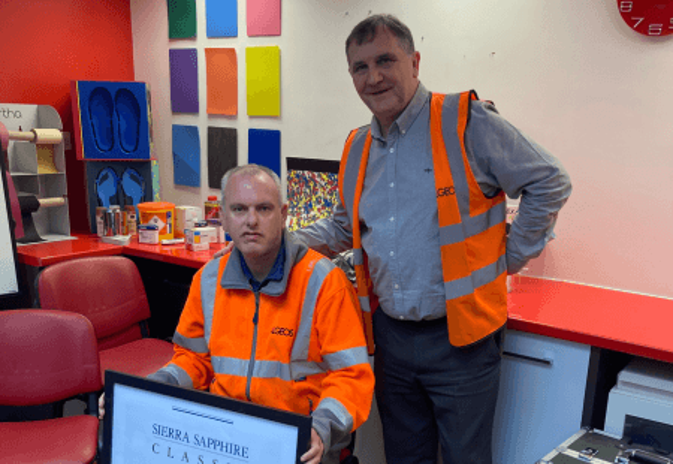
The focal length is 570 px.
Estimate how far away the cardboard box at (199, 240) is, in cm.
285.8
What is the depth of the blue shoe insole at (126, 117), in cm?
336.5
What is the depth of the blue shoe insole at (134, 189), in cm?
343.4
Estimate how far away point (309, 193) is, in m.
2.56
